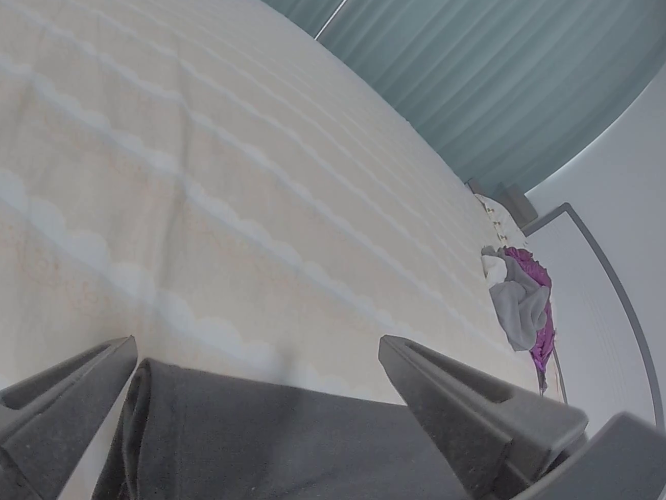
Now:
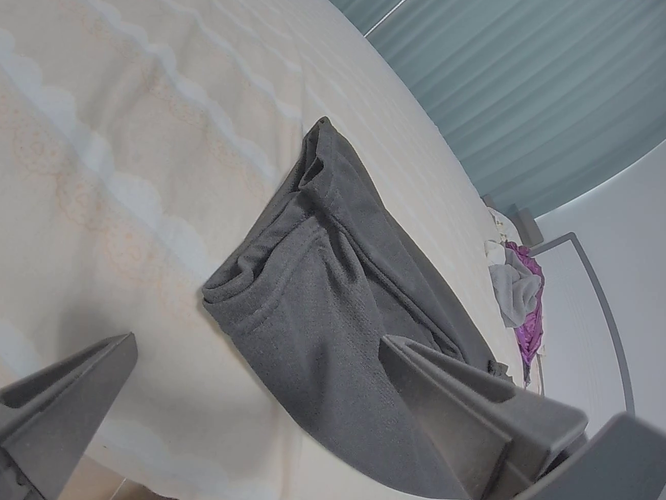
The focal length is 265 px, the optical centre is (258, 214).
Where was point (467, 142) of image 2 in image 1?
[444, 129]
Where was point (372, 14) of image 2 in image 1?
[321, 11]
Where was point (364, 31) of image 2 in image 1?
[314, 32]
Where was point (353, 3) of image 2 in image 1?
[299, 4]
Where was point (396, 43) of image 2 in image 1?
[352, 38]
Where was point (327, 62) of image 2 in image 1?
[246, 107]
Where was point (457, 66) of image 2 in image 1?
[421, 51]
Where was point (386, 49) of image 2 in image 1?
[342, 47]
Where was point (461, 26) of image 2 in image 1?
[418, 8]
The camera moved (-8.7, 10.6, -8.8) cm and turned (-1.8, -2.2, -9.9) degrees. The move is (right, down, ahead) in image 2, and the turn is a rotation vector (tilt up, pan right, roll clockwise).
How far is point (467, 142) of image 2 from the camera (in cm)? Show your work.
In image 1: (444, 129)
Lens distortion: too large to triangulate
Depth ≈ 136.2 cm
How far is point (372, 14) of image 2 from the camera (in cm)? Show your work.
In image 1: (321, 11)
Lens distortion: too large to triangulate
Depth ≈ 118.7 cm
